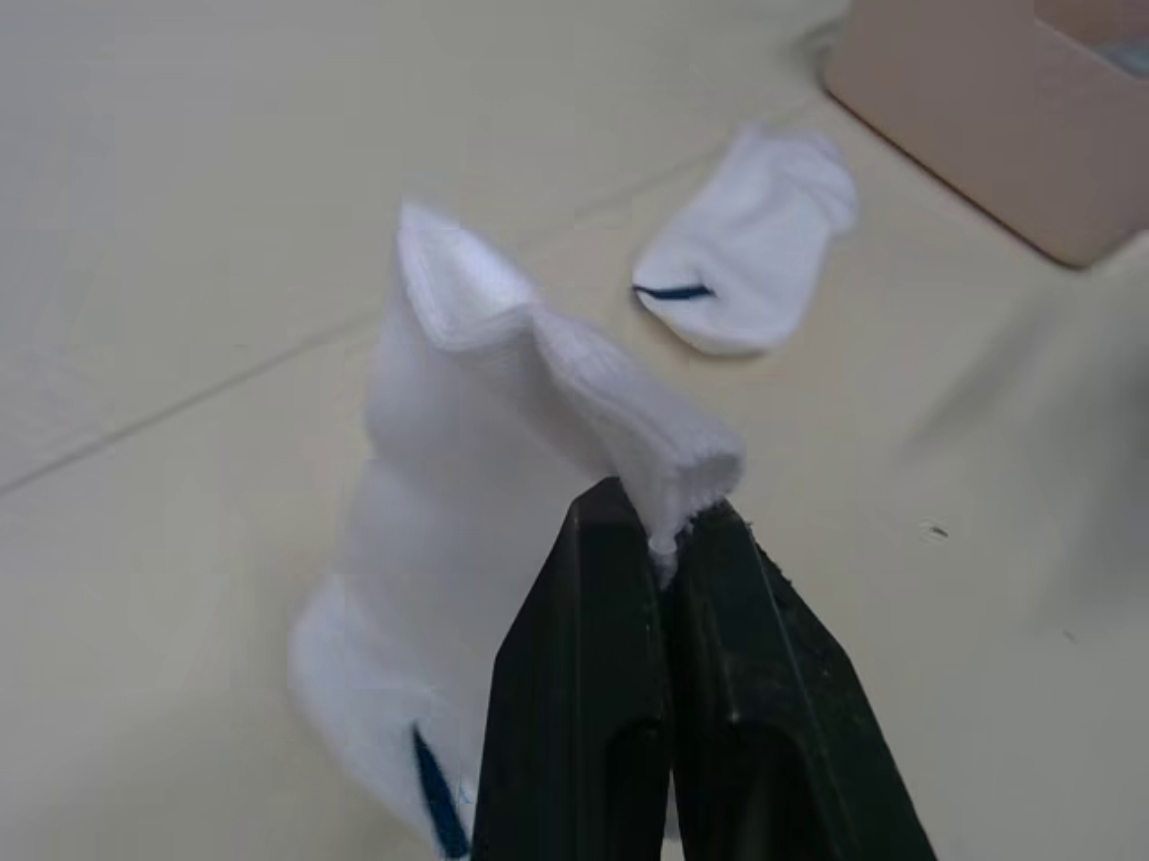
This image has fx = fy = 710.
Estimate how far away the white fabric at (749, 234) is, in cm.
38.2
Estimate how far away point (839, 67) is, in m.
0.432
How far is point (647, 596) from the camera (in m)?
0.066
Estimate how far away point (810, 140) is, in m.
0.430
